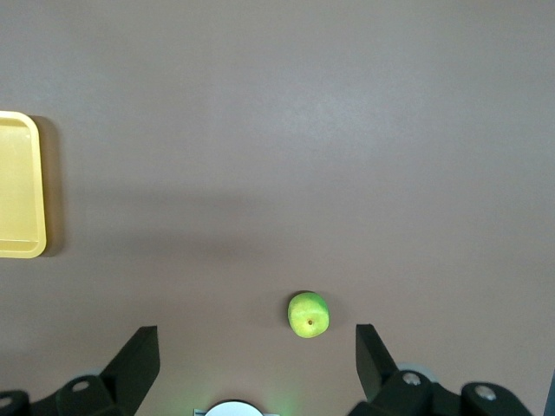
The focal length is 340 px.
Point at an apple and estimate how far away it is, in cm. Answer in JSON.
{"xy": [309, 313], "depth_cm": 61.1}
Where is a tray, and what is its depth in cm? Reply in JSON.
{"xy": [19, 186], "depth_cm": 62.5}
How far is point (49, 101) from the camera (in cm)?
60.0
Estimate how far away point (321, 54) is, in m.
0.592
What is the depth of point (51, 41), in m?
0.581
